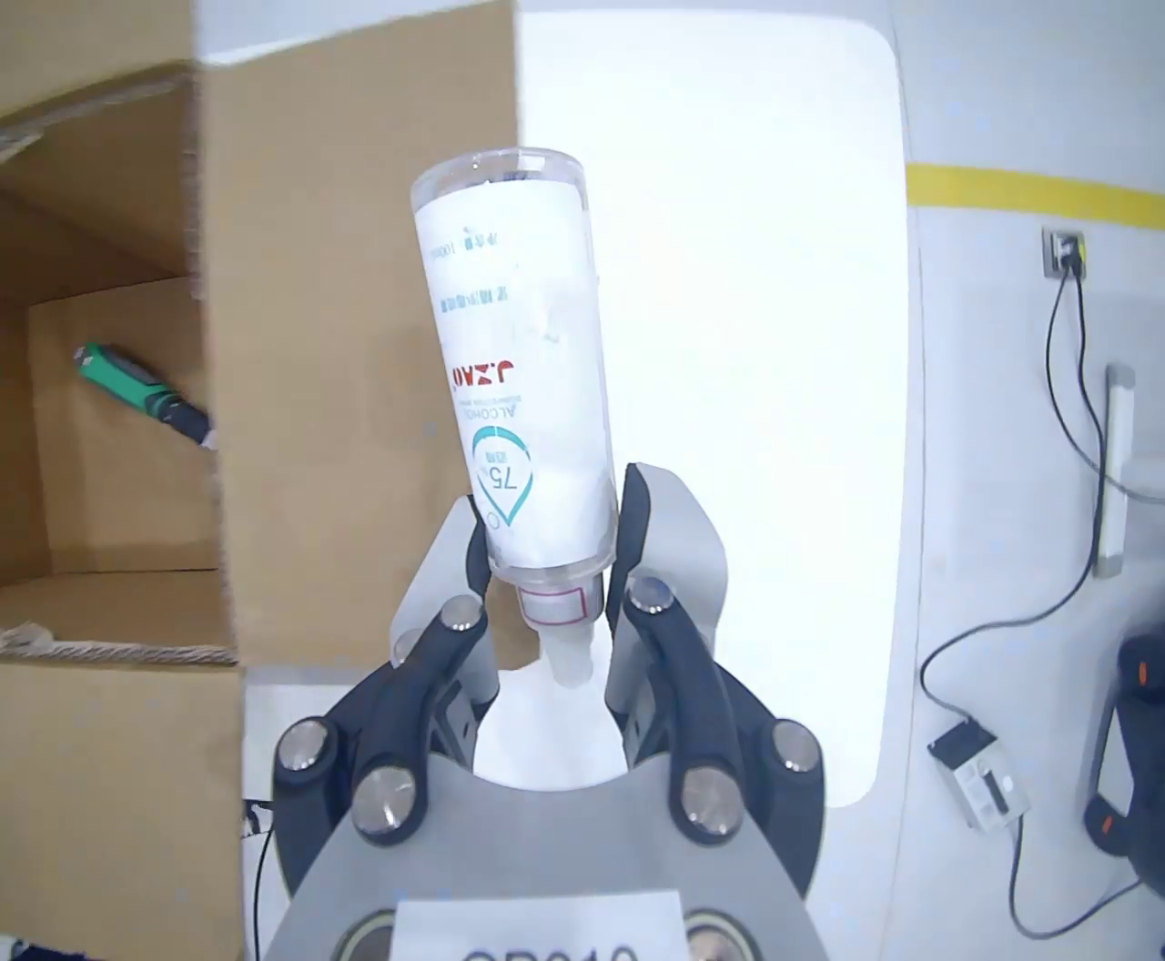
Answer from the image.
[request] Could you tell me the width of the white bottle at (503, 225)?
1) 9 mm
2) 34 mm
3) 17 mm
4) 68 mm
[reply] 2
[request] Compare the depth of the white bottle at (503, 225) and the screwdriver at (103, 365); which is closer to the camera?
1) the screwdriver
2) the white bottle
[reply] 2
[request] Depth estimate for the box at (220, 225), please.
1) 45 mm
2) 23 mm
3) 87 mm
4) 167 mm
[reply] 4
